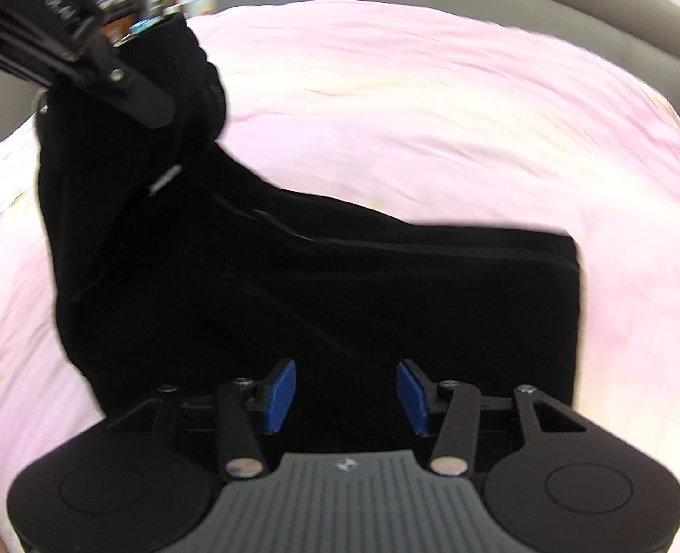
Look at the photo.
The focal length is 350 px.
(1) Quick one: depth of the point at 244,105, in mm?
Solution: About 442 millimeters.
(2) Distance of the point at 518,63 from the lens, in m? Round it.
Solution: About 0.50 meters.
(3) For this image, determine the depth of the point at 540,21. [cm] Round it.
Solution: About 63 centimeters.
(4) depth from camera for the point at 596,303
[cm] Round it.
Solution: About 24 centimeters.
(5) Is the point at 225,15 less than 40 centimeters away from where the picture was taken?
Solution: No.
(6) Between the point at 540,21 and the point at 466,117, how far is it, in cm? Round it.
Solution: About 66 centimeters.
